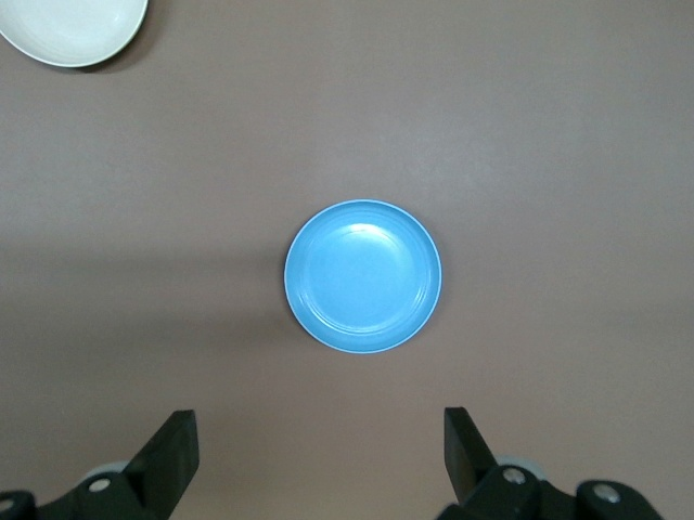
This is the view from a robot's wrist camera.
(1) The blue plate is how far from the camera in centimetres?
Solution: approximately 54.3 cm
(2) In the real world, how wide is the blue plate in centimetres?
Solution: approximately 19.7 cm
